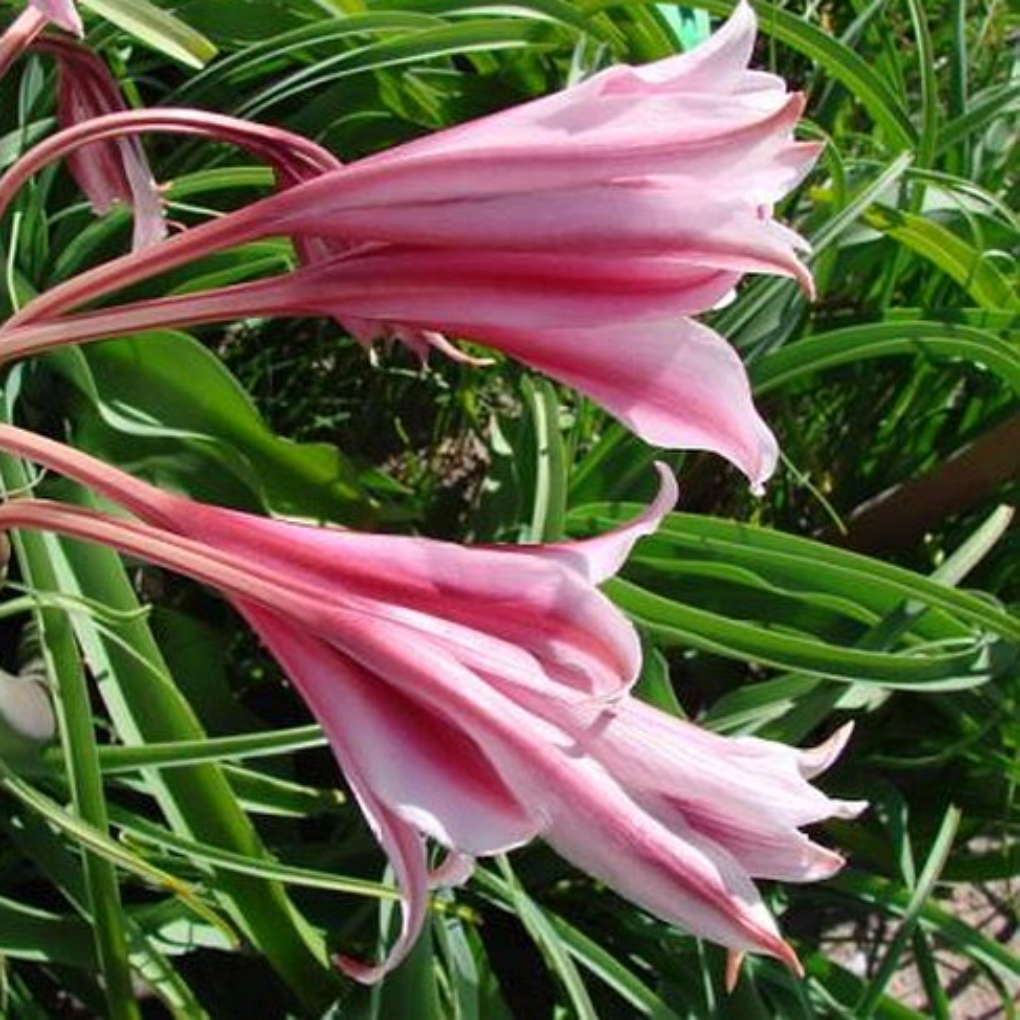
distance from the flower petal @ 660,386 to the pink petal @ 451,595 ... 5.7 cm
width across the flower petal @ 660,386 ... 2.3 cm
